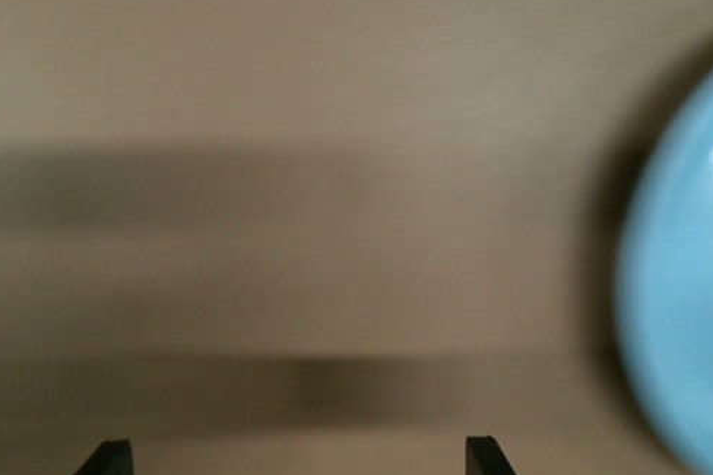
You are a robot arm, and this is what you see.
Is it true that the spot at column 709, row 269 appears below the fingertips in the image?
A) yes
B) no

B

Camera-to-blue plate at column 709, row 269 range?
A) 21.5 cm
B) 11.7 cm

A

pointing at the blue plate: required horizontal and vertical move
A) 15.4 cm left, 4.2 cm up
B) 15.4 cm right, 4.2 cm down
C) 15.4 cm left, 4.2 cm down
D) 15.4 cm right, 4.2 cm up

D

